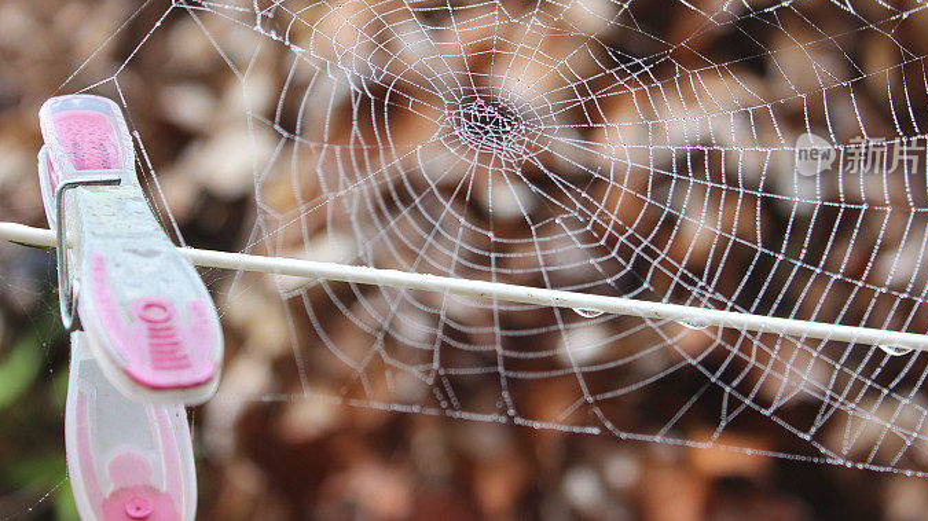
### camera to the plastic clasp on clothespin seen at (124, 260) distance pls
29.7 cm

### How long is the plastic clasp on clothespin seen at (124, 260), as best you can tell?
7.0 cm

